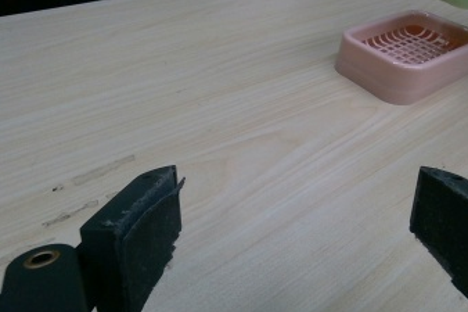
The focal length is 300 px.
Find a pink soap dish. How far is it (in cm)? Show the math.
Pixel: (409, 52)
Opposite edges: (345, 33), (459, 77)
Size in pixels = sqrt((459 - 345)**2 + (77 - 33)**2) = 122 px
Actual size ~ 11.2 cm
Depth = focal length * actual size / size in pixels = 300 * 11.2 / 122 = 27.5 cm
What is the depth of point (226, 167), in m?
0.20
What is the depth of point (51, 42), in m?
0.31
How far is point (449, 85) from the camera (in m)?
0.28
